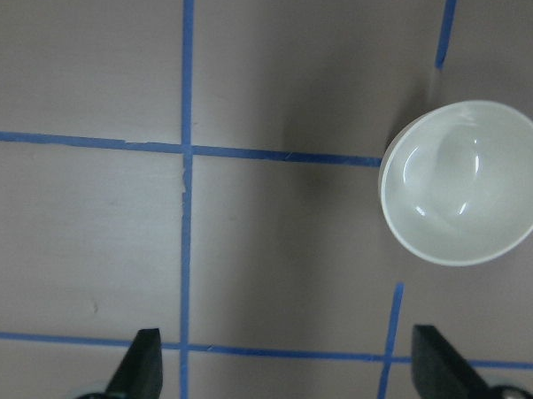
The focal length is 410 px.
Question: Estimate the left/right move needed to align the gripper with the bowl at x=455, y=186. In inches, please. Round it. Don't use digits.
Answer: right eight inches

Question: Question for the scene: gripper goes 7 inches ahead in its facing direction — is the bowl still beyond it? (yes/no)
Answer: yes

